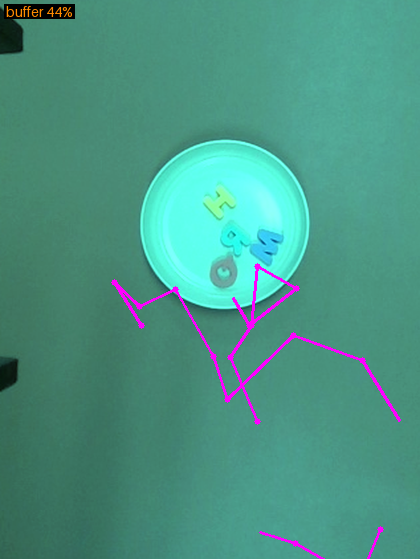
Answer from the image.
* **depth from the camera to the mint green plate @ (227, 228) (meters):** 0.619
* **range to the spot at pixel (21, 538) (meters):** 0.674
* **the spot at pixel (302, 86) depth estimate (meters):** 0.611
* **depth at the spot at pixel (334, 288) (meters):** 0.617
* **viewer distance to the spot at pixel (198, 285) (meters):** 0.624
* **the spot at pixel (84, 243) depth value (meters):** 0.651
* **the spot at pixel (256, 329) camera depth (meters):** 0.629
